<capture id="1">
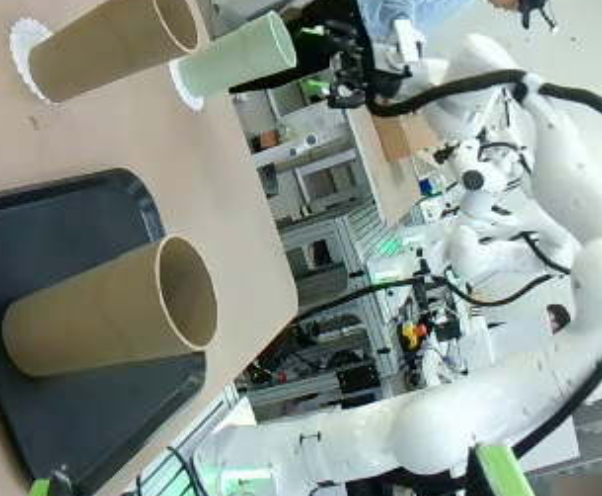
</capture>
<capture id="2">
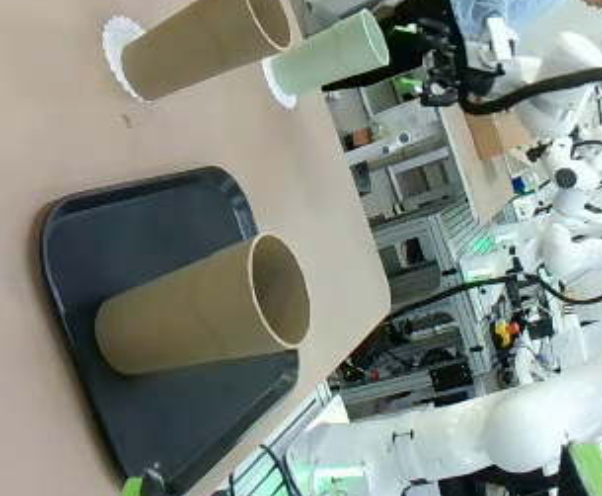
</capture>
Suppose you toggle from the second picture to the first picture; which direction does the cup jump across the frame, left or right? left
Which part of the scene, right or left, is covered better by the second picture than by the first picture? left
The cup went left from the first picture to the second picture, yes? no
